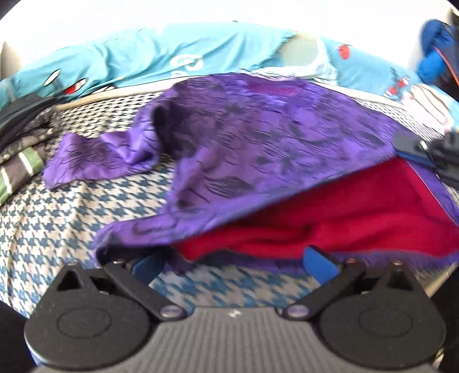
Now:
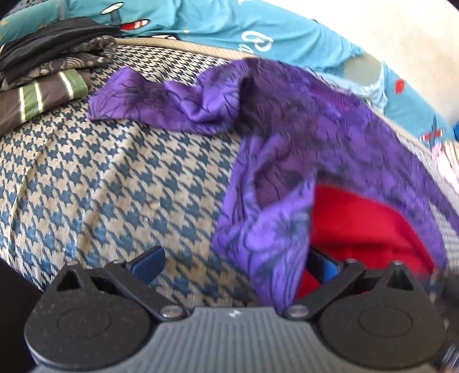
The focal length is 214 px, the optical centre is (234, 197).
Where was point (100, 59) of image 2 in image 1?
[50, 130]
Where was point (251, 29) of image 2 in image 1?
[178, 54]
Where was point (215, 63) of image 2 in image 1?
[151, 99]
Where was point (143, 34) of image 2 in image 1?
[85, 93]
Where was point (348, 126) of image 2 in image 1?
[295, 111]
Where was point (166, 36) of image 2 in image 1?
[105, 88]
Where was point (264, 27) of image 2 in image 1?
[190, 47]
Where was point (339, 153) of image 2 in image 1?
[285, 141]
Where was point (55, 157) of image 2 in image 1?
[28, 229]
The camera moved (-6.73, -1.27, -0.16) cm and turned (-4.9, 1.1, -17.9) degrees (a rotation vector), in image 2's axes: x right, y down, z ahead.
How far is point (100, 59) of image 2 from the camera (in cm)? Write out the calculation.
In image 1: (50, 130)
Lens distortion: too large to triangulate
Depth ≈ 26.1 cm
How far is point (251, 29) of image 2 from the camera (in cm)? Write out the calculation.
In image 1: (178, 54)
Lens distortion: too large to triangulate
Depth ≈ 39.9 cm
